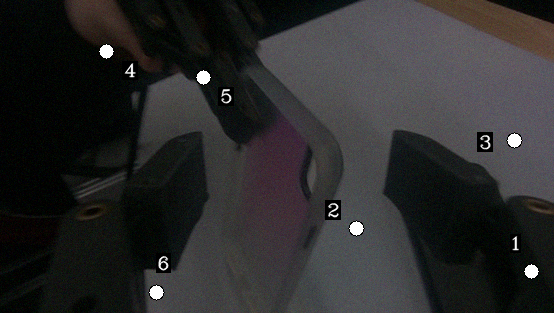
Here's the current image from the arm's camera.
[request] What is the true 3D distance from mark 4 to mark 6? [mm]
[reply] 208mm
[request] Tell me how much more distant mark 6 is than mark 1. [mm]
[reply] 201mm
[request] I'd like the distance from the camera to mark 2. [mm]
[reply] 250mm
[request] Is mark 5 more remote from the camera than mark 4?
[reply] no
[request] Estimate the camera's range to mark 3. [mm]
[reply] 271mm
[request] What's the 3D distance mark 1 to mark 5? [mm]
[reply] 135mm
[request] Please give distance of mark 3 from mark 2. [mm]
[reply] 179mm
